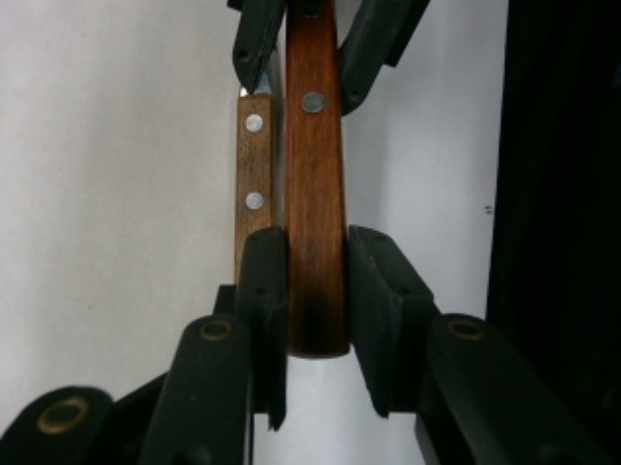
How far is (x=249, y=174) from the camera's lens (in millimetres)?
145

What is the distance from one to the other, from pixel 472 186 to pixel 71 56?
16.2cm

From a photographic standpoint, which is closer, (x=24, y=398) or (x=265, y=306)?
(x=265, y=306)

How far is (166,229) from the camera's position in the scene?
15.7cm

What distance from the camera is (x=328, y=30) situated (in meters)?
0.10

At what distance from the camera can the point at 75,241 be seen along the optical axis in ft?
0.52

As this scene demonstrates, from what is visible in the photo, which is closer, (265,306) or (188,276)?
(265,306)

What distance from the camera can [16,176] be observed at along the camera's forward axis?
163 millimetres

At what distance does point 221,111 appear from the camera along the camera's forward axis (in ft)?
0.52

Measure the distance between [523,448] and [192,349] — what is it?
0.04 meters

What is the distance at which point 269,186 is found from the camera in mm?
145

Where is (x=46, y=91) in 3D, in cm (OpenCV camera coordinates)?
(-10.7, -5.7, 16.4)

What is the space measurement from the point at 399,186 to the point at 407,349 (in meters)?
0.09

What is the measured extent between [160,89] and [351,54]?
0.297ft

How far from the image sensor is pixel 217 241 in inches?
6.12

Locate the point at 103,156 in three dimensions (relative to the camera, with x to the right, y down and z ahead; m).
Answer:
(-0.081, -0.030, 0.161)

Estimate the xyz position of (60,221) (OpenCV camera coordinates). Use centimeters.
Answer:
(-9.8, -0.4, 16.0)

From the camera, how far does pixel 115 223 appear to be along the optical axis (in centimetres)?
15.9

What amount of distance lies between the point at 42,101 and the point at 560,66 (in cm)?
19.9

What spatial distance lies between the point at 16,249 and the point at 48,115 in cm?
5.5
